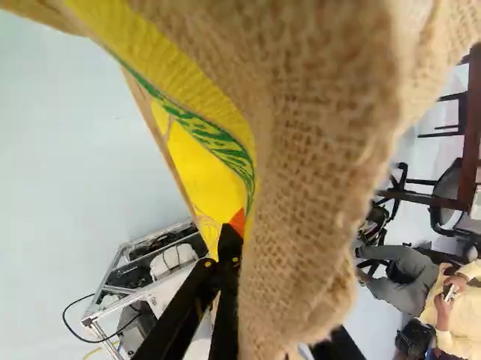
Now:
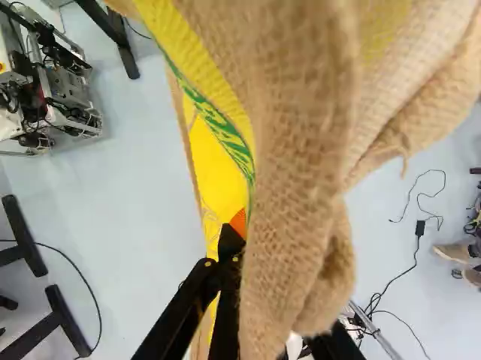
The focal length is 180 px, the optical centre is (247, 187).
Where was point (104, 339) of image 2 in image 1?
out of view
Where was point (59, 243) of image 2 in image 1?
out of view
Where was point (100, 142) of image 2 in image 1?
out of view
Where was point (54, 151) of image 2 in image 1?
out of view
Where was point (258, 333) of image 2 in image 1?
moved
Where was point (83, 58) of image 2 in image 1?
out of view
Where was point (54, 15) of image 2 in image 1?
out of view
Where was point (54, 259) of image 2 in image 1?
out of view
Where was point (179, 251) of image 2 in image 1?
[72, 257]
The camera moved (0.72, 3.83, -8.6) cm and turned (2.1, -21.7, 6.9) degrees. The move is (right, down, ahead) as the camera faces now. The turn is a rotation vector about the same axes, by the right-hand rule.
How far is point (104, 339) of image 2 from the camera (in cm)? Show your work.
Same point in image 1: out of view, so can't triangulate
Depth by eye ≈ 124.5 cm
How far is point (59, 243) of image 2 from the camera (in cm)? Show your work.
Same point in image 1: out of view, so can't triangulate
Depth by eye ≈ 116.6 cm
